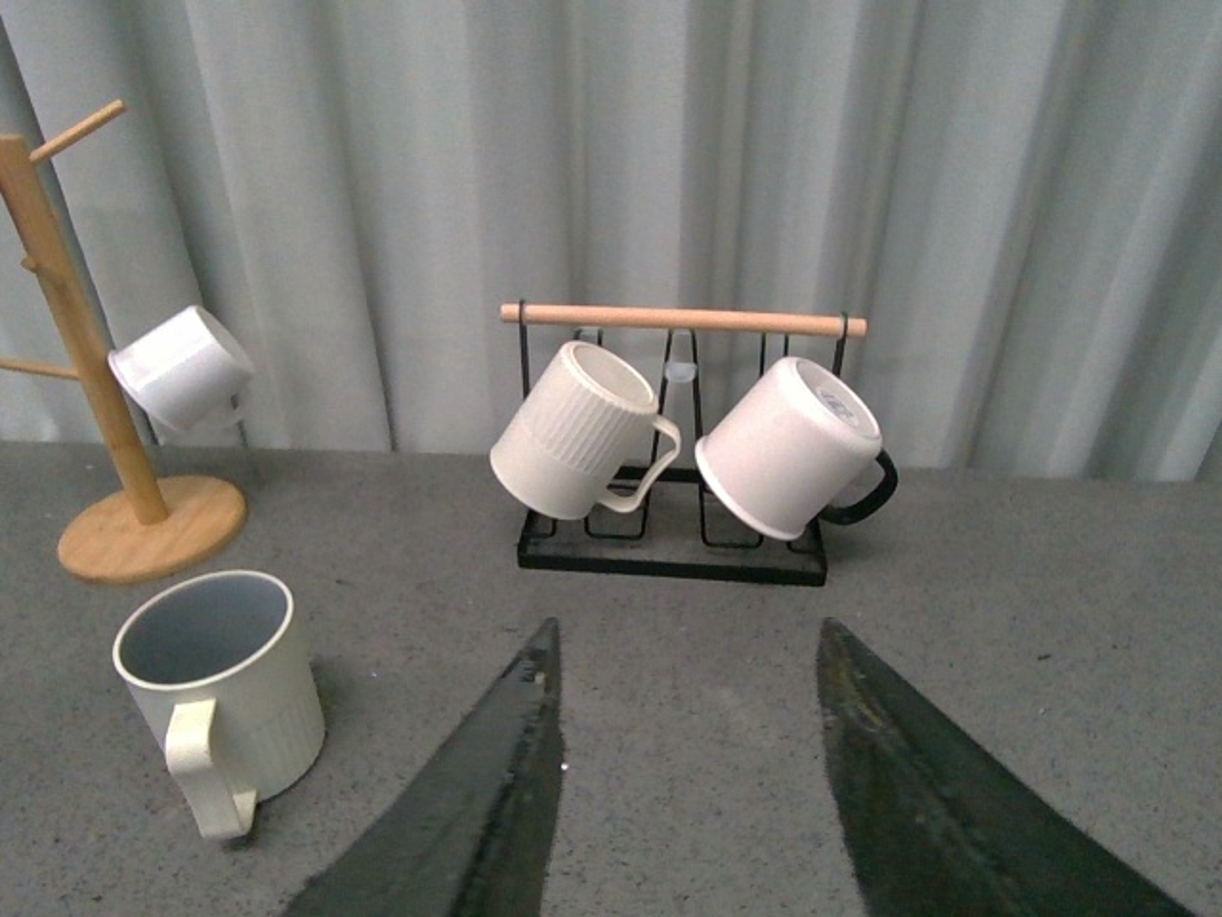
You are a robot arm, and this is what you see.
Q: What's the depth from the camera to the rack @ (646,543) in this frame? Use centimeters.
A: 58.5 cm
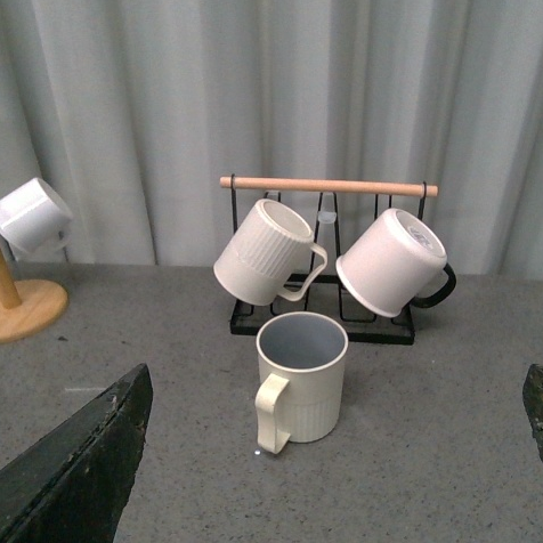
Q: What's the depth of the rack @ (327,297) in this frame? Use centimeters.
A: 63.5 cm
